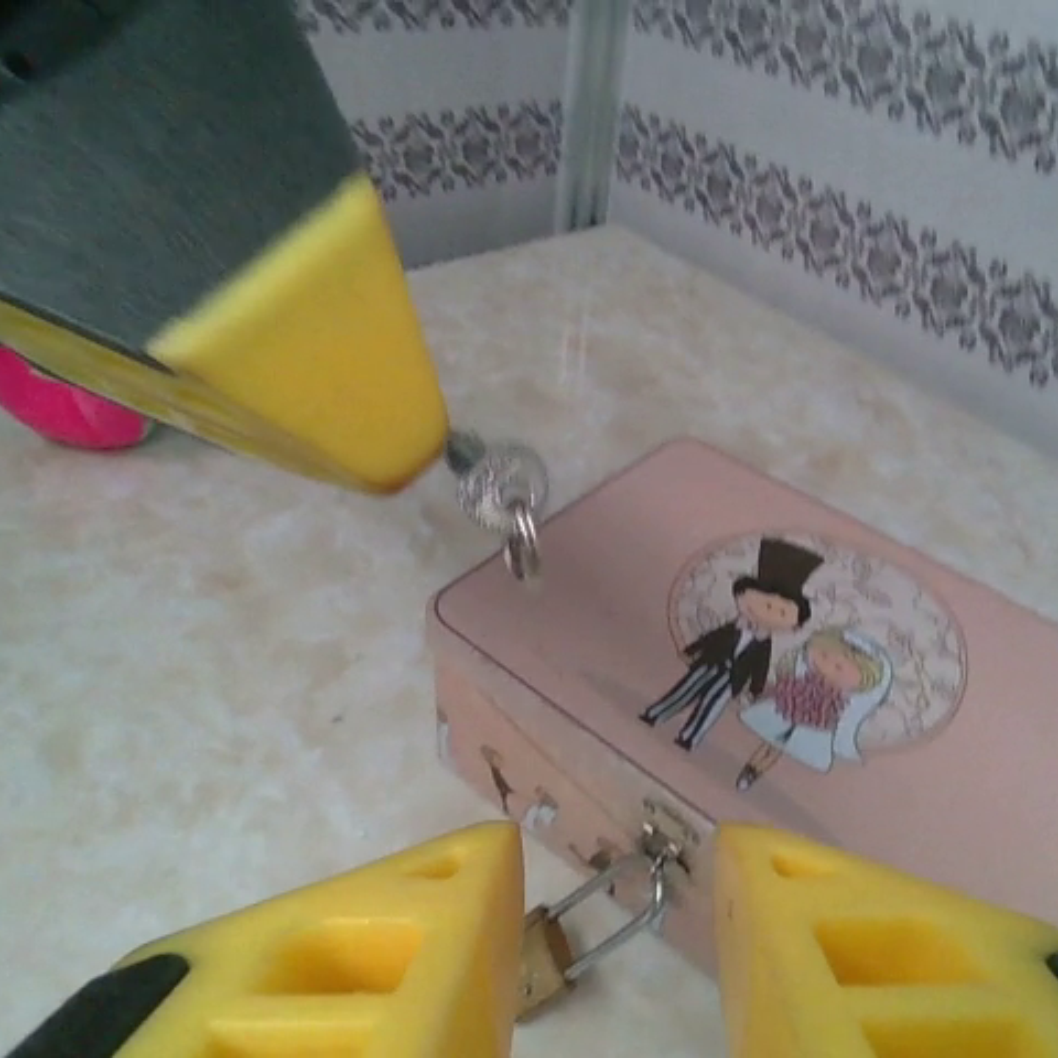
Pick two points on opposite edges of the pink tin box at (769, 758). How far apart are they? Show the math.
Real span ≈ 19.0 cm
Edges: (675, 942), (883, 536)
Span in the image = √((883 - 675)² + (942 - 536)²) = 456 px
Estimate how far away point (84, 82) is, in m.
0.10
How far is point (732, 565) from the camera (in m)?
0.36
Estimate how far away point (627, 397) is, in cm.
61.8
